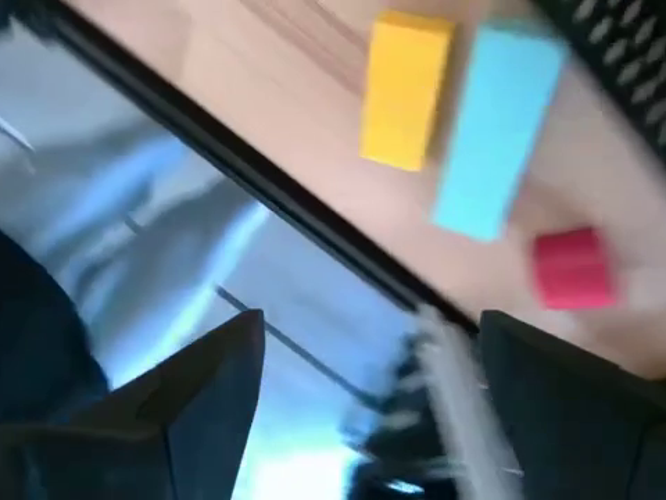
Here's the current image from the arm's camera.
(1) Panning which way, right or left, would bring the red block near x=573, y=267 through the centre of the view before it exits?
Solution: right
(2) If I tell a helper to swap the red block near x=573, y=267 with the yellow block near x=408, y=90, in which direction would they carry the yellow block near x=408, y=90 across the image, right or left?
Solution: right
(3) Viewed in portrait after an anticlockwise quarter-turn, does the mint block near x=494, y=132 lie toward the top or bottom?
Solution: top
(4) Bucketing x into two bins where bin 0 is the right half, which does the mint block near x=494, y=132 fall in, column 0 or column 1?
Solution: column 0
